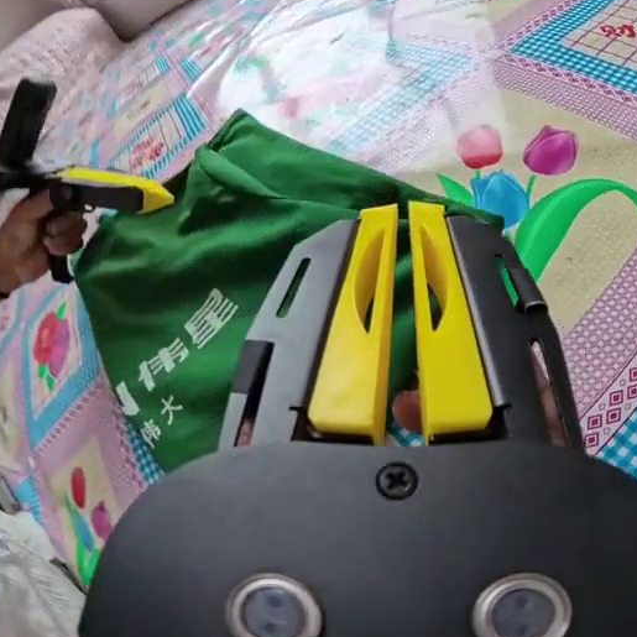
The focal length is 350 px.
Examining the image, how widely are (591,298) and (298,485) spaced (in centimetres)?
22.2

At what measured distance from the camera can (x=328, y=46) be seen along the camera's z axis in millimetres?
462

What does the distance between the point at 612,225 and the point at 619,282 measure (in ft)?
0.153

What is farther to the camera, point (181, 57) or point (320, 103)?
point (181, 57)

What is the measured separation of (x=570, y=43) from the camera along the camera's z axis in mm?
230

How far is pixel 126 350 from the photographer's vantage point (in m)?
0.359

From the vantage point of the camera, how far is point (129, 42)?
1.852 meters

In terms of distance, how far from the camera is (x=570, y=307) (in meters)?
0.190

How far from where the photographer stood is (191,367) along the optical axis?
1.013 feet

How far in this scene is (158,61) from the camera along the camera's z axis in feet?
3.323

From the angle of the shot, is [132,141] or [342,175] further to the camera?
[132,141]

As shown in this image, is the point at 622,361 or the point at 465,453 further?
the point at 622,361

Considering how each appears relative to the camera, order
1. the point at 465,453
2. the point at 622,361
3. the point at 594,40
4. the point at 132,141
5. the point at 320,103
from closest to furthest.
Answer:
the point at 465,453, the point at 622,361, the point at 594,40, the point at 320,103, the point at 132,141

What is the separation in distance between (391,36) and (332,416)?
1.794ft

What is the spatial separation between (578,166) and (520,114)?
8.5 cm

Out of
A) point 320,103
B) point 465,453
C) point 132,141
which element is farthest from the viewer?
point 132,141

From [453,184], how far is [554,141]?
0.102 meters

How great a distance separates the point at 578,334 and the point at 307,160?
0.284m

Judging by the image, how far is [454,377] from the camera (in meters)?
0.069

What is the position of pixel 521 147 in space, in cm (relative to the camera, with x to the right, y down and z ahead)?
(17.1, -14.1, 23.5)

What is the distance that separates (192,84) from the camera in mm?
687

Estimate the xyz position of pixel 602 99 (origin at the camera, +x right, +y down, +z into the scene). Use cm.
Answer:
(26.1, -19.3, 20.1)

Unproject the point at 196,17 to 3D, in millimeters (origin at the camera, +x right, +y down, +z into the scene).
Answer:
(-647, -1237, 1135)
